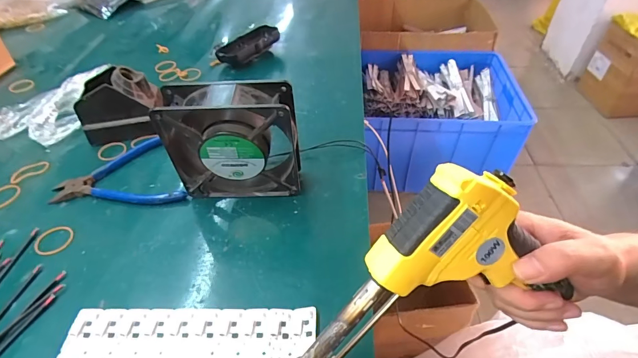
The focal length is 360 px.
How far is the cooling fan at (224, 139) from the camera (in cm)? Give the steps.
Edge pixels: (149, 117), (296, 117)
Actual span: about 14.2 cm
Span in the image = 296 - 149 = 147 px
Distance from the camera = focal length * actual span / span in the image = 360 * 14.2 / 147 = 34.8 cm
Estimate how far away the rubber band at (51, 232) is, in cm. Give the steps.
Edge pixels: (33, 249), (74, 232)
Actual span: about 4.2 cm
Span in the image = sqrt((74 - 33)^2 + (249 - 232)^2) = 44 px
Distance from the camera = focal length * actual span / span in the image = 360 * 4.2 / 44 = 34.4 cm
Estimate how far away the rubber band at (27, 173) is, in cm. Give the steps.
Edge pixels: (9, 179), (49, 163)
Actual span: about 5.1 cm
Span in the image = sqrt((49 - 9)^2 + (179 - 163)^2) = 43 px
Distance from the camera = focal length * actual span / span in the image = 360 * 5.1 / 43 = 42.7 cm
